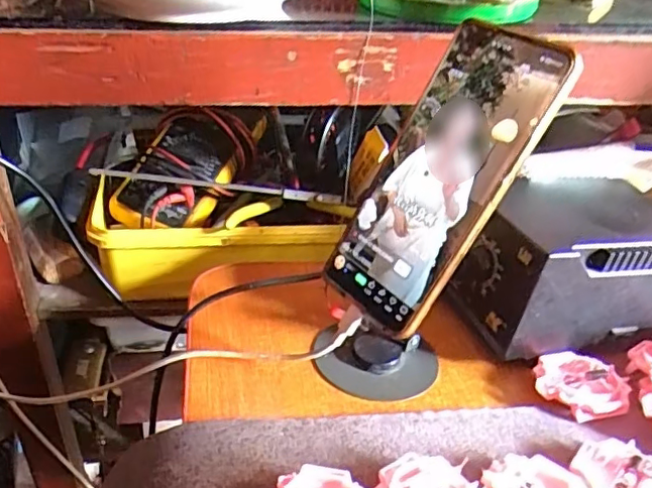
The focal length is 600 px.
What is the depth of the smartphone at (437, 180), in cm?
33.1
